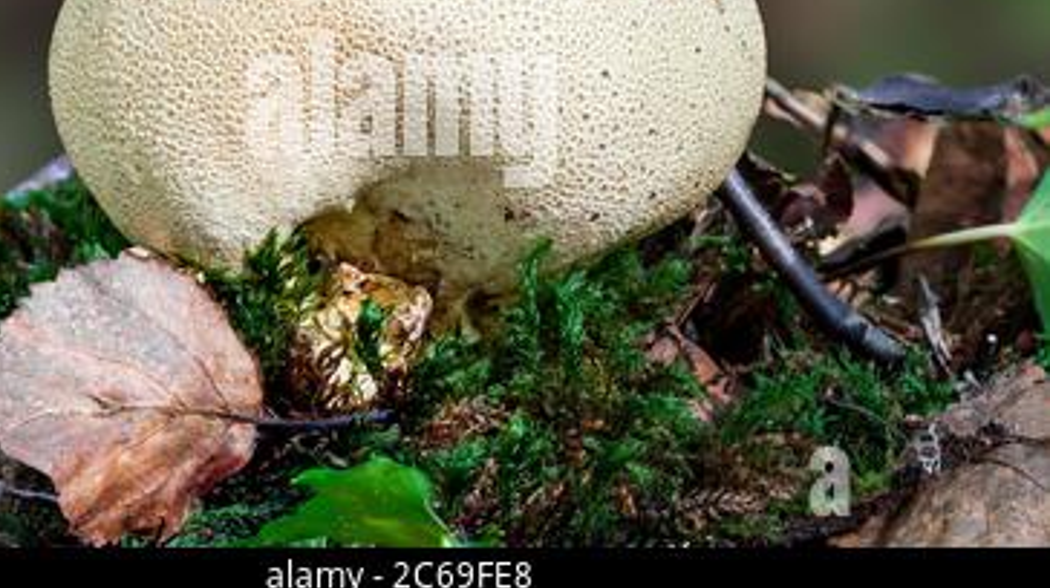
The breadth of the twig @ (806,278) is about 0.4 cm.
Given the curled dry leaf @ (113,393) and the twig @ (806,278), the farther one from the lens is the twig.
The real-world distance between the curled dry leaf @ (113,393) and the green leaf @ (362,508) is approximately 3.5 cm.
